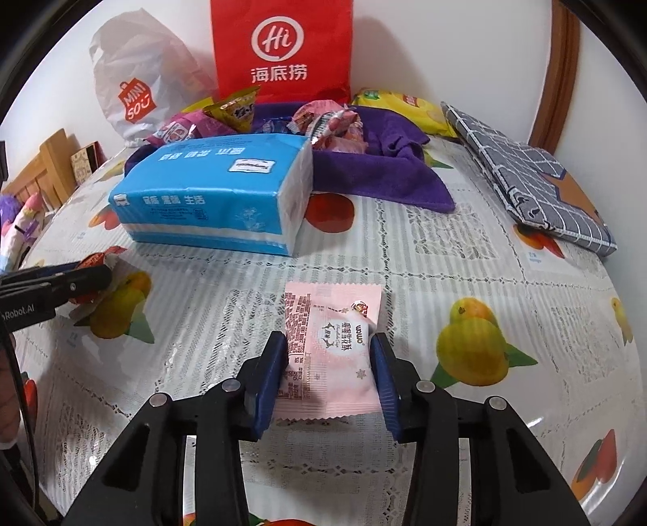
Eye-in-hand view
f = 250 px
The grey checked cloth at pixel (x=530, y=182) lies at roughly 9.3 in from the camera.
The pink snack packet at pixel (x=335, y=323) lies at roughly 4.5 in from the camera.
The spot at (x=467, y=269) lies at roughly 6.5 in from the camera.
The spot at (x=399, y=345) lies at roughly 5.1 in from the camera.
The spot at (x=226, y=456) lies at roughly 1.8 in from the camera.
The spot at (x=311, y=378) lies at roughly 3.7 in from the camera.
